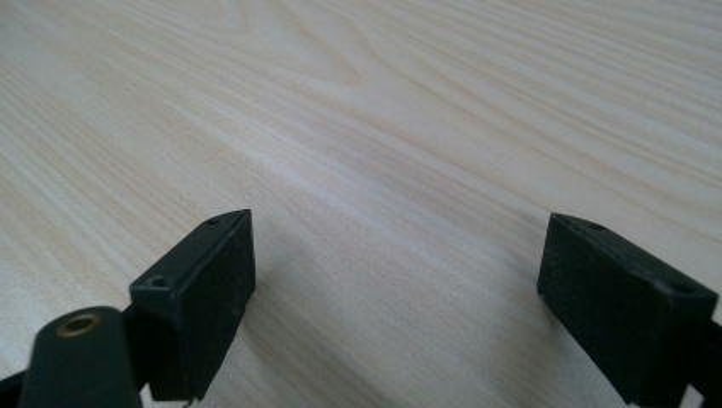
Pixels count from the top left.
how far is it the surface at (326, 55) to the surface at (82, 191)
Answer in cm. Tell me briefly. The surface at (326, 55) and the surface at (82, 191) sit about 9.8 centimeters from each other.
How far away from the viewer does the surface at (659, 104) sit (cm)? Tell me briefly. Seen from the camera, the surface at (659, 104) lies at a depth of 13.7 centimeters.
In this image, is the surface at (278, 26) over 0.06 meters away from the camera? yep
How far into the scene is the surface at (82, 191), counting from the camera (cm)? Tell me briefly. The depth of the surface at (82, 191) is 11.7 centimeters.
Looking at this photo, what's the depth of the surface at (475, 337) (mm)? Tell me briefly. Seen from the camera, the surface at (475, 337) lies at a depth of 97 millimeters.
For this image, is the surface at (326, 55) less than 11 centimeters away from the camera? nope
